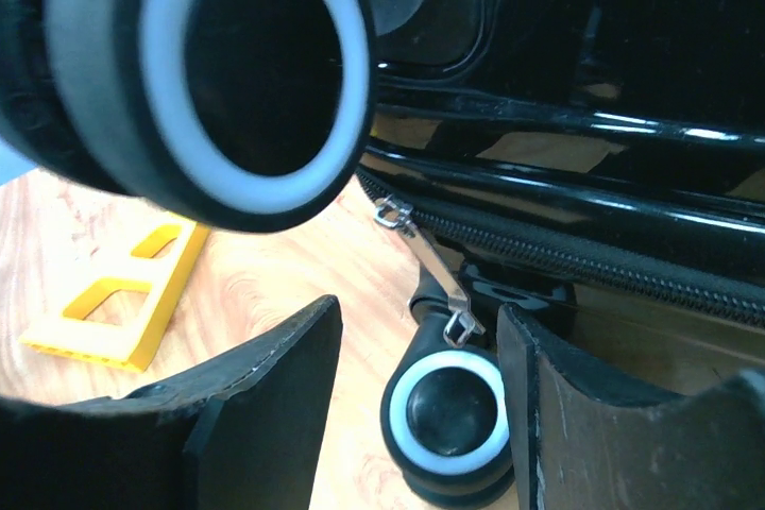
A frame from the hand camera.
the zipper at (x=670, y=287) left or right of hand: right
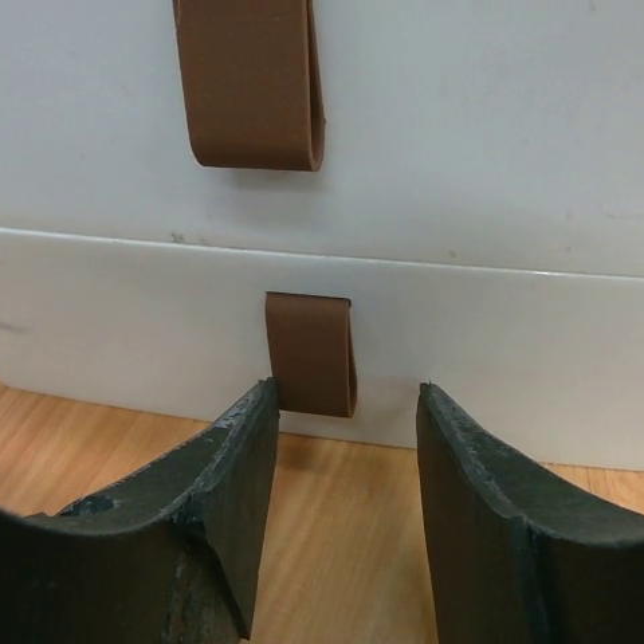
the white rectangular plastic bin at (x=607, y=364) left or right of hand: right
